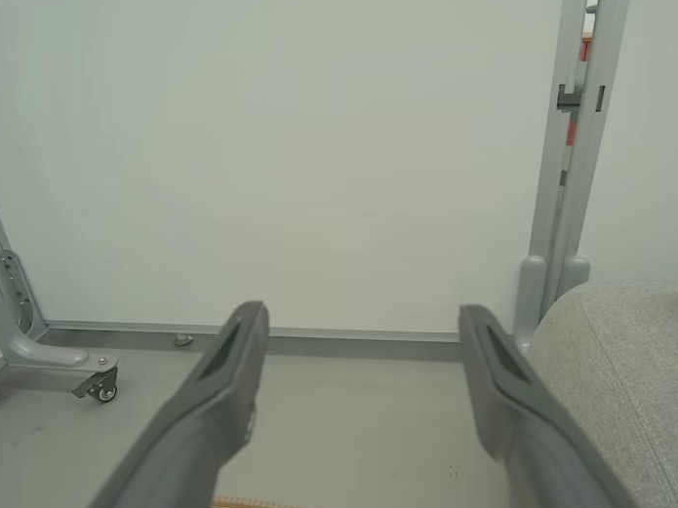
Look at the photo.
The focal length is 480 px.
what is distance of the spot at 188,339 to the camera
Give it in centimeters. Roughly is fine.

Approx. 100 cm.

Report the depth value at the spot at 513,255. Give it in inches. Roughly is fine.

Approx. 30 in.

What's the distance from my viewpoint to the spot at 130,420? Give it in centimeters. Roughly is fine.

Approx. 79 cm.

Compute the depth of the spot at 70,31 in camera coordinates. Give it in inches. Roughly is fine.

Approx. 28 in.

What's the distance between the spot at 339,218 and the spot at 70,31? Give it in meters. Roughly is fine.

Approx. 0.49 m.

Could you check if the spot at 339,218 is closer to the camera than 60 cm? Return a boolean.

False

